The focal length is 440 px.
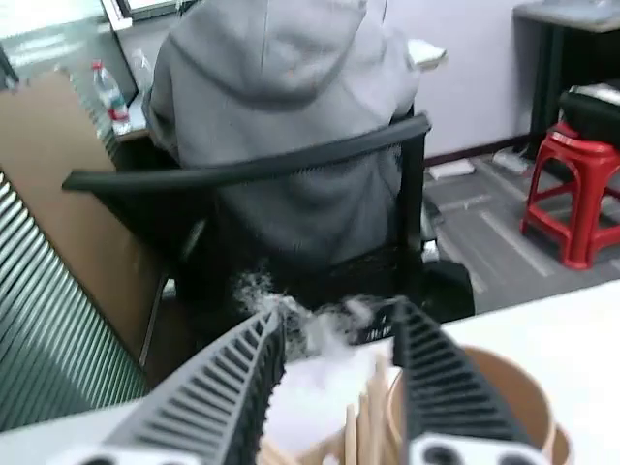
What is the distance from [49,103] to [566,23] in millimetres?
1614

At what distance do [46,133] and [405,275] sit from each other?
814 mm

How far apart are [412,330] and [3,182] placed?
0.90 m

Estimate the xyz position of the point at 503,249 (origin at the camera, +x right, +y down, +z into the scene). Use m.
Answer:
(0.684, 0.053, 1.565)

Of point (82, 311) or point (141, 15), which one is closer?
point (82, 311)

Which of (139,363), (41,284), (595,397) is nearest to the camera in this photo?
(595,397)

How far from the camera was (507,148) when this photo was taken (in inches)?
83.05

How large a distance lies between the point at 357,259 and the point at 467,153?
1573 millimetres

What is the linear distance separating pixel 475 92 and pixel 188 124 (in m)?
1.63

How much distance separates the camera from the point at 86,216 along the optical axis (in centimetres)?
101.3

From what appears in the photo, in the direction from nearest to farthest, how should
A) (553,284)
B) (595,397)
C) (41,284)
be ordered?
(595,397) → (41,284) → (553,284)

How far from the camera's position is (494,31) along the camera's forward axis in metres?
1.82

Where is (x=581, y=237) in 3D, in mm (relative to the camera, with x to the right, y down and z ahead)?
(866, 10, 1407)

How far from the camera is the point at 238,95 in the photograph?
2.120 ft

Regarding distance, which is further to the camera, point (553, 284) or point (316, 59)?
point (553, 284)

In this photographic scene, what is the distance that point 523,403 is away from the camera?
222 mm

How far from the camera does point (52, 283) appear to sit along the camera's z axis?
844 millimetres

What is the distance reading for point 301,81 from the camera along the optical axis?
628 millimetres

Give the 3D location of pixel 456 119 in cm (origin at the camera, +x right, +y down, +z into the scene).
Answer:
(66.1, -52.3, 199.7)

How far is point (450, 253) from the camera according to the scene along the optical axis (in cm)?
161.0

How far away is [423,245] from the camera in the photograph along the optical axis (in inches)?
28.98

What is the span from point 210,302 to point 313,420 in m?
0.43

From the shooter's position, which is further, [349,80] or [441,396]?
[349,80]
